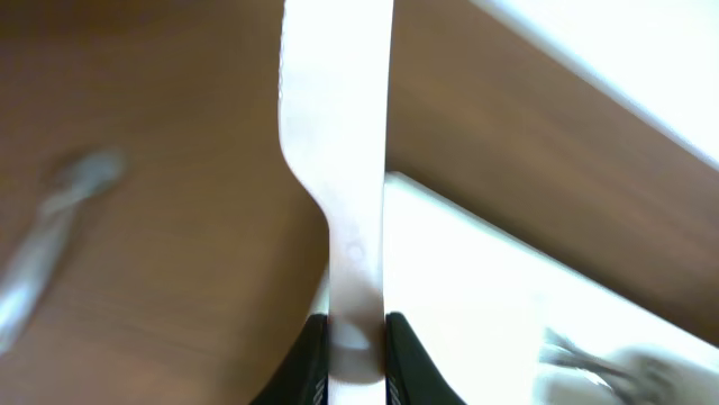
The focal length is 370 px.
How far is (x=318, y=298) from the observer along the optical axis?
0.926 ft

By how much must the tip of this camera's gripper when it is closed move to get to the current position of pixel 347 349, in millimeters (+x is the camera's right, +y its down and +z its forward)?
(-2, 3, -2)

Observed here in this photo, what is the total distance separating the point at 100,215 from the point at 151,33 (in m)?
0.14

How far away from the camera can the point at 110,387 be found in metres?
0.23

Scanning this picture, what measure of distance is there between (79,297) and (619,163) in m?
0.52

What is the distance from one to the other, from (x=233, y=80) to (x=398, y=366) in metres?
0.28

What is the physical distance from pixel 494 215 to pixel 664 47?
9.35 inches

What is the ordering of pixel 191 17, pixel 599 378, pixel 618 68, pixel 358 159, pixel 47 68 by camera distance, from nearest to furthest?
pixel 358 159 → pixel 47 68 → pixel 191 17 → pixel 599 378 → pixel 618 68

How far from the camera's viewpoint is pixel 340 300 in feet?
0.30

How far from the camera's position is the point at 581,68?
1.354 ft

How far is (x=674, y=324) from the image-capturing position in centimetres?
40.2

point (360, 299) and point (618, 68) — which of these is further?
point (618, 68)

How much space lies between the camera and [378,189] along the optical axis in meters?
0.08

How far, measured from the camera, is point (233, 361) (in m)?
0.26

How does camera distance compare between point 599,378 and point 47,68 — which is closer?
point 47,68

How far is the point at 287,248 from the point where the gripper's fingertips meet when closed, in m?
0.19

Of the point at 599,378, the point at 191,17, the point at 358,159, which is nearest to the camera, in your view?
the point at 358,159

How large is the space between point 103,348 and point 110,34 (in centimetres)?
22.1

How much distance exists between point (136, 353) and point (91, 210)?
3.92 inches

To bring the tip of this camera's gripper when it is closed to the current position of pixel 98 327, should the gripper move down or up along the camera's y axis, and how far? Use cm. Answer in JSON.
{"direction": "down", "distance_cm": 4.6}

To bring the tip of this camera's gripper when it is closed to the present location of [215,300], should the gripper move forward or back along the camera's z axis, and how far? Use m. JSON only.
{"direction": "forward", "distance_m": 0.163}

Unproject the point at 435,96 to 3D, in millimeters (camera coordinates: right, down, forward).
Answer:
(71, -103, 349)

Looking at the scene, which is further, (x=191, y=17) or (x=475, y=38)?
(x=475, y=38)

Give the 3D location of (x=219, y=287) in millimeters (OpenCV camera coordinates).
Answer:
(-102, 60, 261)

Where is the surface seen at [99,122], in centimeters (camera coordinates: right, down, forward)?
(-18.4, -5.7, 25.4)

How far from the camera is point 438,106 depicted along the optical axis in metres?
0.35

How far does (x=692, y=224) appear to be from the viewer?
0.44 meters
